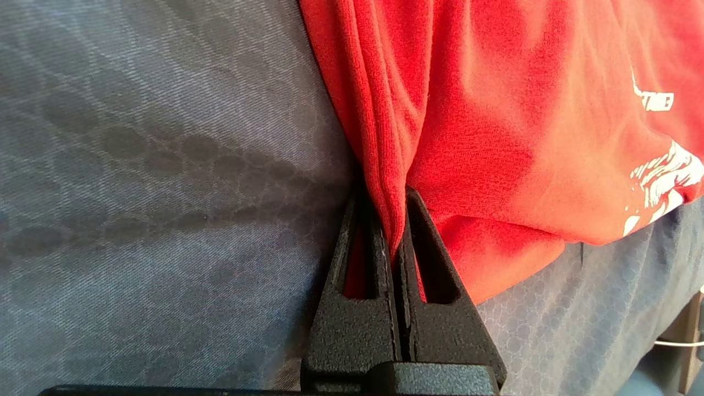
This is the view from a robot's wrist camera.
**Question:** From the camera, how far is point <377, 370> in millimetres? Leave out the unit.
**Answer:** 68

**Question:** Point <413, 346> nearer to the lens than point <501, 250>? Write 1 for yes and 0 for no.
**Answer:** 1

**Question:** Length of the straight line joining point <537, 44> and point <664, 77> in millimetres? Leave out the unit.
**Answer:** 165

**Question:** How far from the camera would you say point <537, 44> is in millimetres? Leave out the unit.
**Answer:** 120

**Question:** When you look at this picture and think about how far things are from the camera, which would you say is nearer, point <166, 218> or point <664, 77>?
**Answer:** point <166, 218>

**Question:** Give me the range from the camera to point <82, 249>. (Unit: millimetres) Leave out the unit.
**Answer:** 57

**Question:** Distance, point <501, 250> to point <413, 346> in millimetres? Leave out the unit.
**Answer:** 72

